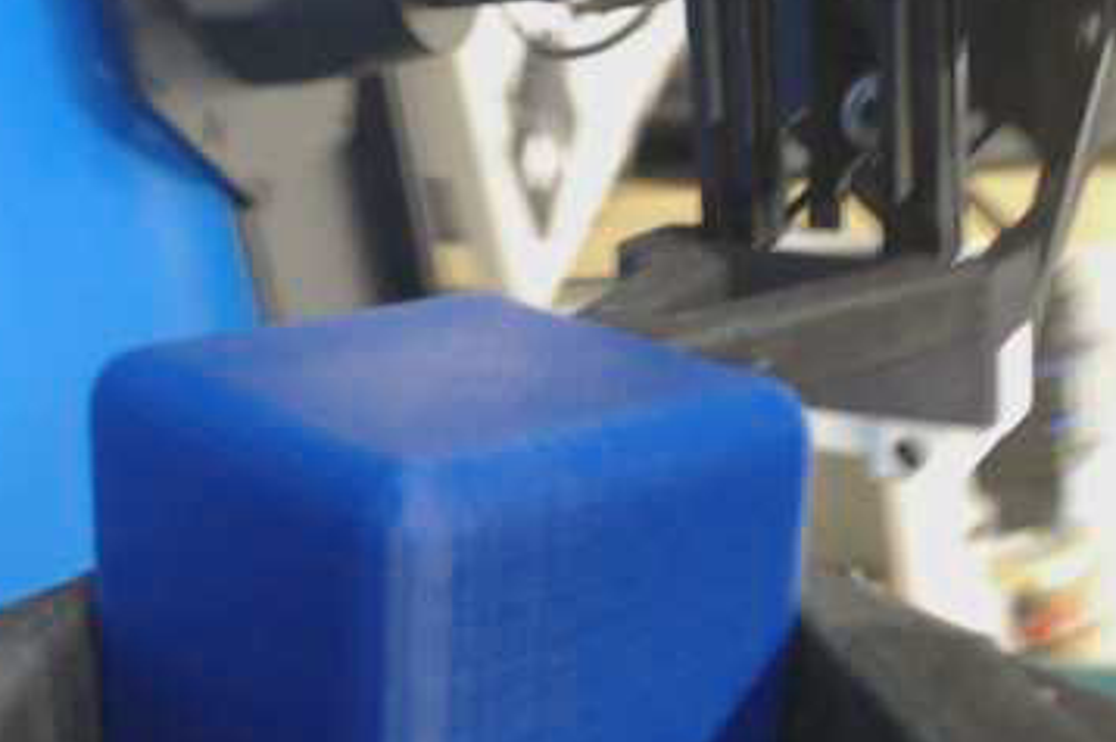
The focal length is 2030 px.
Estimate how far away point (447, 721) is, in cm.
11.8
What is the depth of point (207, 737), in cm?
13.2
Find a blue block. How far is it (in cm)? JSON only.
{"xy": [447, 559], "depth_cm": 11.4}
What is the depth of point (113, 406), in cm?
13.4
